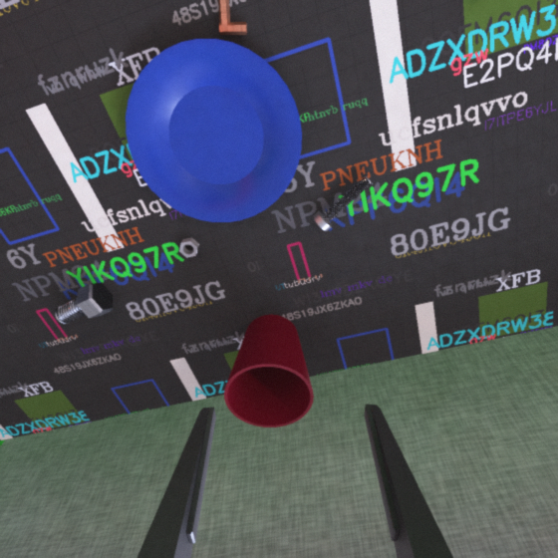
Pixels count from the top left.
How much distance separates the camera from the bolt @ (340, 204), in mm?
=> 351 mm
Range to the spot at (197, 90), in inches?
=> 12.3 in
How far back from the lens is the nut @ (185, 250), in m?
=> 0.386 m
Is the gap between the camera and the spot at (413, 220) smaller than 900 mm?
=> yes
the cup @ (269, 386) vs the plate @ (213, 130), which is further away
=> the cup
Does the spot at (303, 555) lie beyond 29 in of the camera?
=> no
